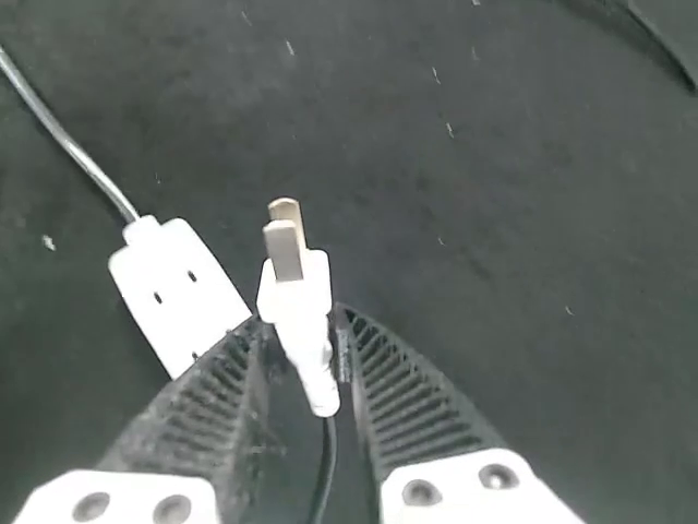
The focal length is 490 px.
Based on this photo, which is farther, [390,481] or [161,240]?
[161,240]

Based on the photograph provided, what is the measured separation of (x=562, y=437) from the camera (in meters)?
0.19

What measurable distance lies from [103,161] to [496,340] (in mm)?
160

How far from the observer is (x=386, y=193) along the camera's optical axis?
0.19 m

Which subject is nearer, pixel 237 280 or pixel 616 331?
pixel 237 280

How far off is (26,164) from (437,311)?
0.15 m

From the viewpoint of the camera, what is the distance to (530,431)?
0.622ft

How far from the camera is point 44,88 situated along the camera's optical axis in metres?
0.17

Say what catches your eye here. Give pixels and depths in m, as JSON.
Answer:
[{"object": "socket", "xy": [180, 289], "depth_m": 0.160}, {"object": "white plug", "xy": [293, 287], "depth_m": 0.120}]

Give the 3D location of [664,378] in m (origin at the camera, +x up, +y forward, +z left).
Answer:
(-0.051, 0.206, -0.133)

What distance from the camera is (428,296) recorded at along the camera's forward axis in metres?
0.19

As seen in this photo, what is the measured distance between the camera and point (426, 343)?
0.19 metres

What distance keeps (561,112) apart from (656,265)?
0.08m

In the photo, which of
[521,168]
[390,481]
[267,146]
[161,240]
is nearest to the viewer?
[390,481]

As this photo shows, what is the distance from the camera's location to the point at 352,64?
0.20 m

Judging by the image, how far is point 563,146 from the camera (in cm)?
21.4

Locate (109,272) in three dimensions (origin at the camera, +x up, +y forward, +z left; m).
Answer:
(-0.006, 0.169, 0.079)
